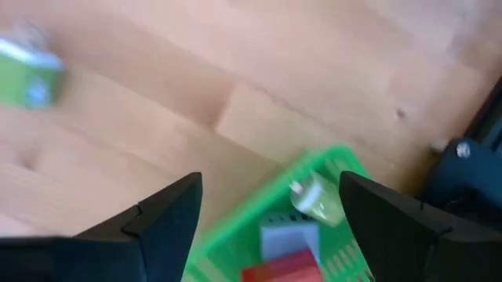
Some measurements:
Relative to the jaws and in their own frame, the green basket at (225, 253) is 0.03m left, 0.12m down and 0.08m forward.
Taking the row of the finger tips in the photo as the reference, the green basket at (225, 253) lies below it.
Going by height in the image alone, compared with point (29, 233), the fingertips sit higher.
